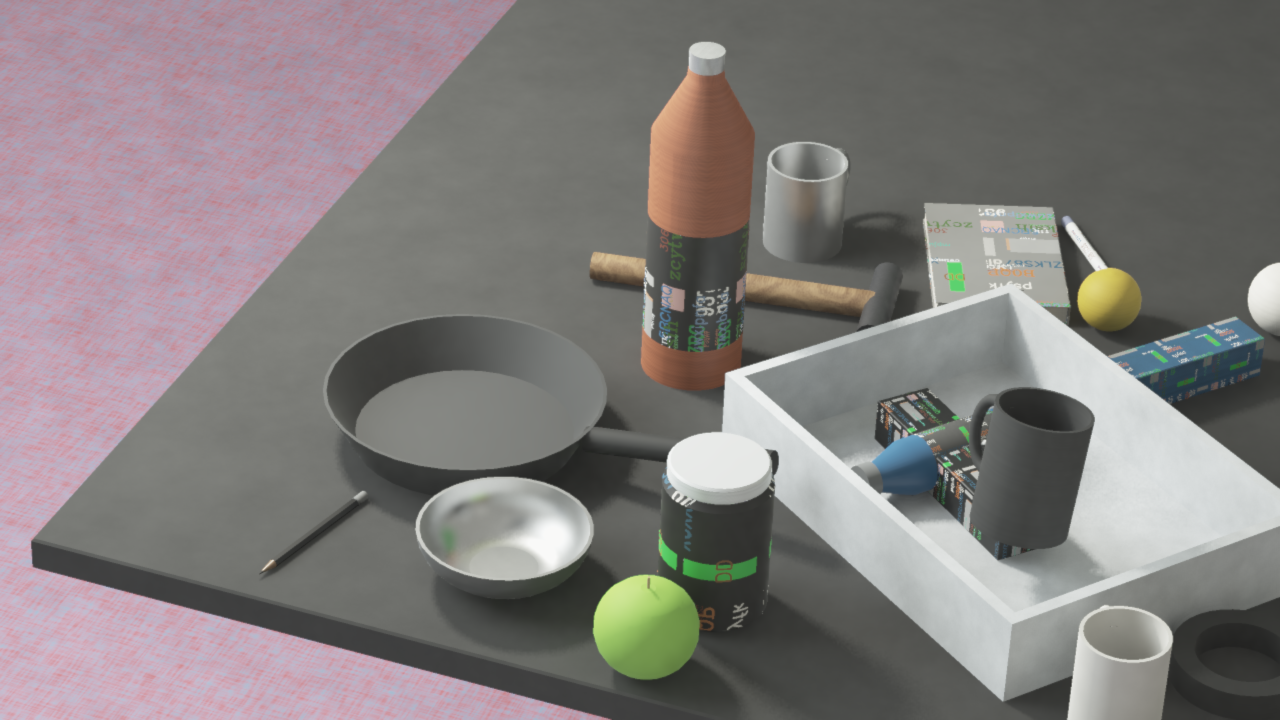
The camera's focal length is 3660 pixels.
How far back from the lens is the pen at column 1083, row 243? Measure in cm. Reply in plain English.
Estimated at 340 centimeters.
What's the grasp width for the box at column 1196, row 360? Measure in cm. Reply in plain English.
Something like 6 centimeters.
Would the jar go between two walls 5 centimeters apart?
no
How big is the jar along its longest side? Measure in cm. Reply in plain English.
16 centimeters, roughly.
